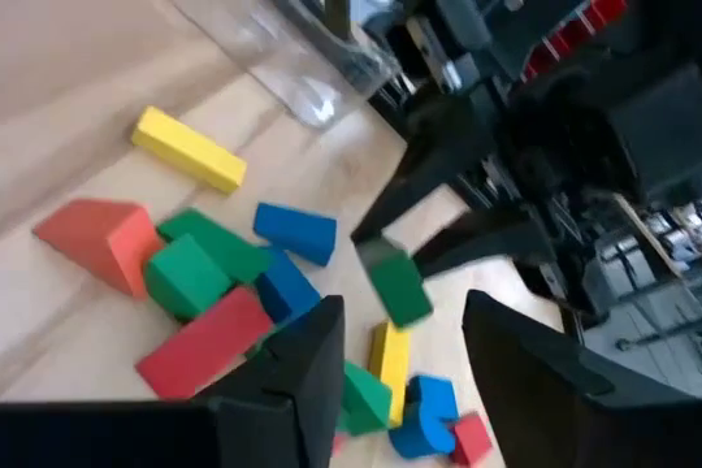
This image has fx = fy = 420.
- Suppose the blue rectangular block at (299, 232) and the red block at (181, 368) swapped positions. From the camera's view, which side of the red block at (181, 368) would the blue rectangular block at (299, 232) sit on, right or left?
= left
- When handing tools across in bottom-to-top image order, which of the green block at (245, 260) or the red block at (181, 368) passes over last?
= the green block
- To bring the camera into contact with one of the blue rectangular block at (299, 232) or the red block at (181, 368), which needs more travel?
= the blue rectangular block
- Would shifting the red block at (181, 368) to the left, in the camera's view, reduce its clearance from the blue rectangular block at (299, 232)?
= no
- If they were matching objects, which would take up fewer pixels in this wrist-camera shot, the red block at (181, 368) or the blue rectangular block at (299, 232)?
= the blue rectangular block
